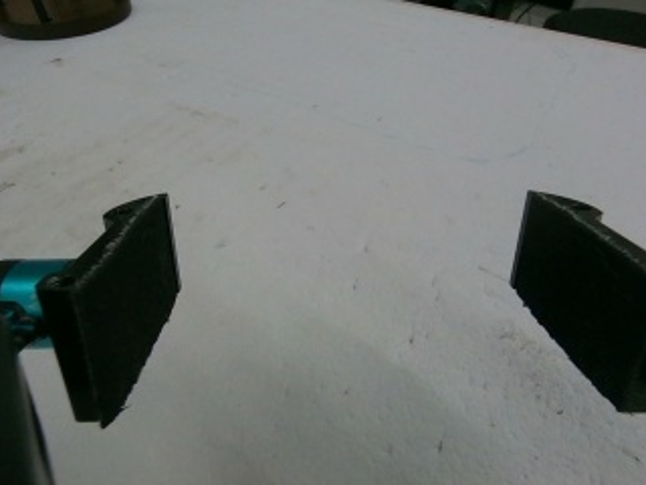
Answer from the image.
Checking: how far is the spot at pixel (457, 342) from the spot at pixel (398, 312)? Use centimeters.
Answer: roughly 2.1 cm
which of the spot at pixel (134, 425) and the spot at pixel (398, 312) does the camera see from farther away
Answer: I'd go with the spot at pixel (398, 312).
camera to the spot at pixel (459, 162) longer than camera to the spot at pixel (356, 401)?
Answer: yep
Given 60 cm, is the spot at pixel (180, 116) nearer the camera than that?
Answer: yep
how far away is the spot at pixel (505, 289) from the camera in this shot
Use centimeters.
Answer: Its depth is about 15.9 cm.
